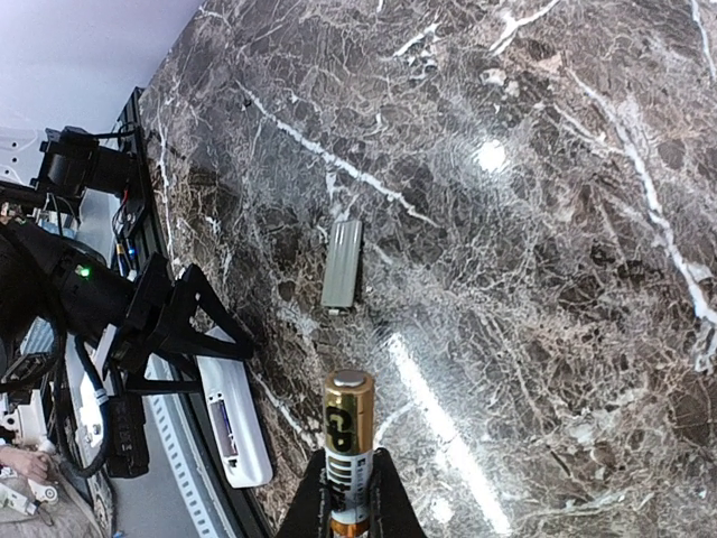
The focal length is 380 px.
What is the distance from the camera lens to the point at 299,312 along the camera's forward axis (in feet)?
0.87

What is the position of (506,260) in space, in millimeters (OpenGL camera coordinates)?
(82, 5, -187)

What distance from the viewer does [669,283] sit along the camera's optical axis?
0.14 meters

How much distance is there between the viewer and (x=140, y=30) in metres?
0.48

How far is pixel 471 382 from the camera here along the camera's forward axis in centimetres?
19.1

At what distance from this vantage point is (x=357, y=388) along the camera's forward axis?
7.0 cm

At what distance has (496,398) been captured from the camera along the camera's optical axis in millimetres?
181

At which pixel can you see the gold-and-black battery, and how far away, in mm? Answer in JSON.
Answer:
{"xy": [347, 448], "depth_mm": 72}

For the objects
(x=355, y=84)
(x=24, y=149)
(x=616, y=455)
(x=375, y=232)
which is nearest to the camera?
(x=616, y=455)

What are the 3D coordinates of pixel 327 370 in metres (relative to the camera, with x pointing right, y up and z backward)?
(-0.013, -0.066, -0.246)

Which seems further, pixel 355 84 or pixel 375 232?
pixel 355 84

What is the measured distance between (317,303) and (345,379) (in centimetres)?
18.7

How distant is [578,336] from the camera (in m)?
0.16

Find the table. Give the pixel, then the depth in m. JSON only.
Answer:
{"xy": [538, 225], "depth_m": 0.179}

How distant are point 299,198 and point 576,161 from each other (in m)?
0.19

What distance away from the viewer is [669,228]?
0.453ft

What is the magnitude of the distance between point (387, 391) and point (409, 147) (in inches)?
5.89

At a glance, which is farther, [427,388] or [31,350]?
[31,350]

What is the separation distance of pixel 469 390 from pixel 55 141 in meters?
0.49
